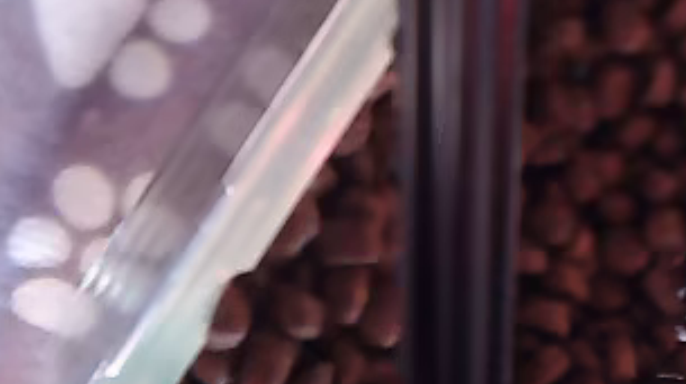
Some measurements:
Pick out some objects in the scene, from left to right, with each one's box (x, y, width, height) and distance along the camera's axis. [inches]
- brown chocolate chip: [270, 195, 49, 63], 5.2 in
- brown chocolate chip: [317, 216, 65, 49], 5.5 in
- brown chocolate chip: [358, 276, 45, 72], 5.8 in

